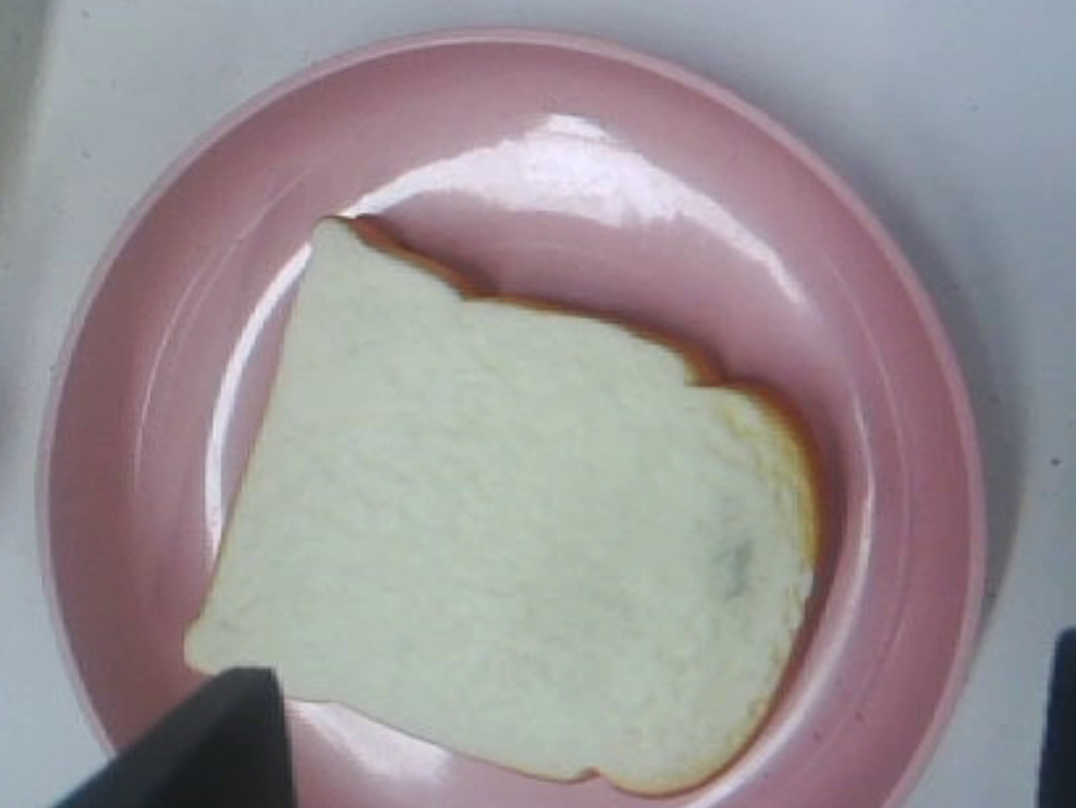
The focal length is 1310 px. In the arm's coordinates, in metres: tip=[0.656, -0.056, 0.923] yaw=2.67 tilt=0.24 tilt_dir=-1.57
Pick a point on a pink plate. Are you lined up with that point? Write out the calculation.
Pink plate: pixel (574, 172)
Where the gripper would land: (708, 430)
Offset right in the image ≈ -0.032 m
Offset up in the image ≈ 0.054 m
Image right, in the arm's axes = (cos(yaw), sin(yaw)) = (cos(2.67), sin(2.67)) = (-0.891, 0.454)
Image up, in the arm's axes = (-sin(yaw), cos(yaw)) = (-0.454, -0.891)
Move = offset right × image right + offset up × image up = -0.032 × (-0.891, 0.454) + 0.054 × (-0.454, -0.891) = (0.004, -0.063) m
Target = tip + move = (0.656, -0.056) + (0.004, -0.063) = (0.660, -0.119) m
Distance to move = √(0.004² + (-0.063)²) = 0.063 m
Lined up (within 0.02 m)? 0.063 ≥ 0.02, so no
